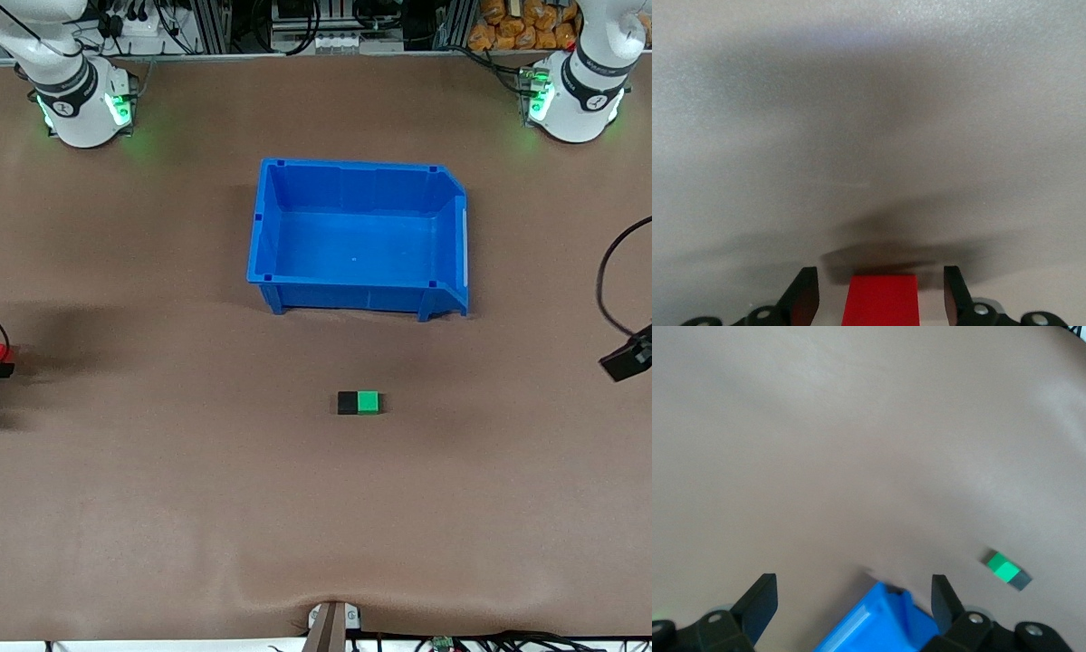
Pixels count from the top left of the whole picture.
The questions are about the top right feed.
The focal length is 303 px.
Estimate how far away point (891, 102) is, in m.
0.126
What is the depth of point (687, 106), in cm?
12.6
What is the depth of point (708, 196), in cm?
14.2
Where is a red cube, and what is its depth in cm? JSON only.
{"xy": [879, 308], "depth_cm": 14.1}
